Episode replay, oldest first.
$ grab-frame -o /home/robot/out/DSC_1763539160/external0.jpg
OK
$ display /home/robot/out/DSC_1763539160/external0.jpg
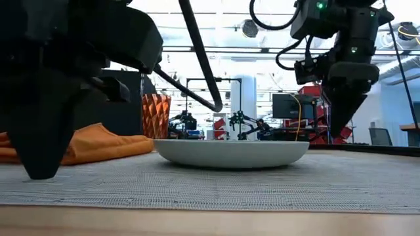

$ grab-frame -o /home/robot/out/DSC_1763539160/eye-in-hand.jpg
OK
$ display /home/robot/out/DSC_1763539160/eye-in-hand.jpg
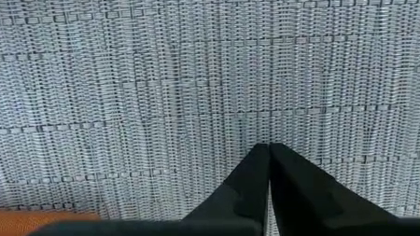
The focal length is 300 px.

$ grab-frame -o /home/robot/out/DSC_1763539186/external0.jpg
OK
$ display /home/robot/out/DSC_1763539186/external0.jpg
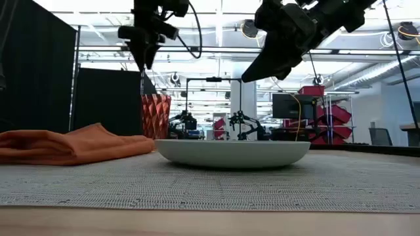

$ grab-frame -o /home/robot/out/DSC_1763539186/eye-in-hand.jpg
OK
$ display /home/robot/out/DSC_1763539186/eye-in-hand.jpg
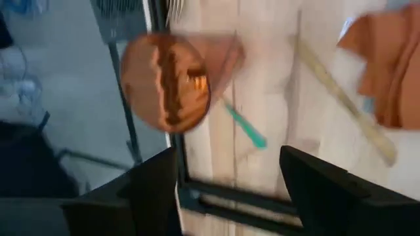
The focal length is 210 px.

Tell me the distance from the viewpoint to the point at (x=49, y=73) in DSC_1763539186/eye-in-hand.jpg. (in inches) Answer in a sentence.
Relative to the camera, the point at (x=49, y=73) in DSC_1763539186/eye-in-hand.jpg sits at a depth of 69.1 inches.

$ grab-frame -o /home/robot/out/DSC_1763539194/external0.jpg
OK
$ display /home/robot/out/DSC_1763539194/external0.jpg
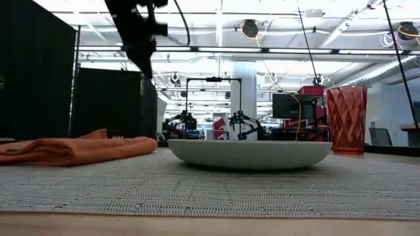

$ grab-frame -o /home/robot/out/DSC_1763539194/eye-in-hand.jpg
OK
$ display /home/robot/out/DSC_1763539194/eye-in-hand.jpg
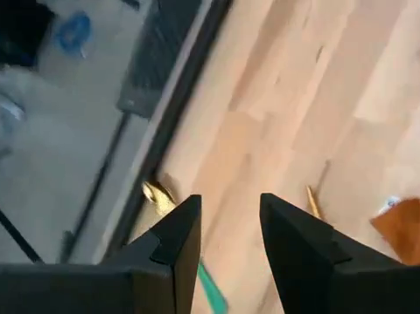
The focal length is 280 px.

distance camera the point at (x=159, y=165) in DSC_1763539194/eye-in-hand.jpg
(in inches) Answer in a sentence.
The camera is separated from the point at (x=159, y=165) in DSC_1763539194/eye-in-hand.jpg by 14.2 inches.

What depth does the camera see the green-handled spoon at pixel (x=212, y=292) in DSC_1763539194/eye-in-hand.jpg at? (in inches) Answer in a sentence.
The depth at the green-handled spoon at pixel (x=212, y=292) in DSC_1763539194/eye-in-hand.jpg is 11.9 inches.

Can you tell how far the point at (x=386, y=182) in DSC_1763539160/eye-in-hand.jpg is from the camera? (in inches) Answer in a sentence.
From where the picture was taken, the point at (x=386, y=182) in DSC_1763539160/eye-in-hand.jpg is about 4.4 inches away.

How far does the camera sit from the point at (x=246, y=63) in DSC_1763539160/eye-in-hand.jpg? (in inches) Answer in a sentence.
The point at (x=246, y=63) in DSC_1763539160/eye-in-hand.jpg sits 3.9 inches from the camera.

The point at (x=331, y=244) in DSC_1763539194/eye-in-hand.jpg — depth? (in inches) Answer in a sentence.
The point at (x=331, y=244) in DSC_1763539194/eye-in-hand.jpg appears at a camera distance of 2.6 inches.

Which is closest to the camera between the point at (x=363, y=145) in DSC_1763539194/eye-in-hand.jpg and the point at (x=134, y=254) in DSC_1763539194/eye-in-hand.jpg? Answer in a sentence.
In the comparison between the point at (x=363, y=145) in DSC_1763539194/eye-in-hand.jpg and the point at (x=134, y=254) in DSC_1763539194/eye-in-hand.jpg, the closer to the camera is the point at (x=134, y=254) in DSC_1763539194/eye-in-hand.jpg.

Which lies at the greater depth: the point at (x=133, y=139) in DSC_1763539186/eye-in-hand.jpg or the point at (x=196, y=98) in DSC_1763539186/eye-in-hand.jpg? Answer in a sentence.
Of the point at (x=133, y=139) in DSC_1763539186/eye-in-hand.jpg and the point at (x=196, y=98) in DSC_1763539186/eye-in-hand.jpg, the one farther from the camera is the point at (x=133, y=139) in DSC_1763539186/eye-in-hand.jpg.

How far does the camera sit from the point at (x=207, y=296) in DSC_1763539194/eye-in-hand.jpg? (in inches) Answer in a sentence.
The depth at the point at (x=207, y=296) in DSC_1763539194/eye-in-hand.jpg is 11.9 inches.

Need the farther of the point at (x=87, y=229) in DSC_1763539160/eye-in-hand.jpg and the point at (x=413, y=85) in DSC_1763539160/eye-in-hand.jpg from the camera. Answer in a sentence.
Given the point at (x=87, y=229) in DSC_1763539160/eye-in-hand.jpg and the point at (x=413, y=85) in DSC_1763539160/eye-in-hand.jpg, the farther one from the lens is the point at (x=413, y=85) in DSC_1763539160/eye-in-hand.jpg.

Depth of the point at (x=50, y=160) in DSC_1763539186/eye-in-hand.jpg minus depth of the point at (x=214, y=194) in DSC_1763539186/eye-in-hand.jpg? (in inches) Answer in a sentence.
The offset in depth of the point at (x=50, y=160) in DSC_1763539186/eye-in-hand.jpg relative to the point at (x=214, y=194) in DSC_1763539186/eye-in-hand.jpg is 69.3 inches.

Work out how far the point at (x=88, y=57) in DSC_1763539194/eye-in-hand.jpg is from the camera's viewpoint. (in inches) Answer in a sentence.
The point at (x=88, y=57) in DSC_1763539194/eye-in-hand.jpg sits 69.6 inches from the camera.

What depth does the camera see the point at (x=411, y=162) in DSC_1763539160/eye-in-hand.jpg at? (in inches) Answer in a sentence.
The point at (x=411, y=162) in DSC_1763539160/eye-in-hand.jpg is at a depth of 4.3 inches.

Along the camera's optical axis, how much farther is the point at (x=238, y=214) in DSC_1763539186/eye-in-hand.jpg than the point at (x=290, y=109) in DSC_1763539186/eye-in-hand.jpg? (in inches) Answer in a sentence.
Along the optical axis, the point at (x=238, y=214) in DSC_1763539186/eye-in-hand.jpg lies beyond the point at (x=290, y=109) in DSC_1763539186/eye-in-hand.jpg by 4.4 inches.

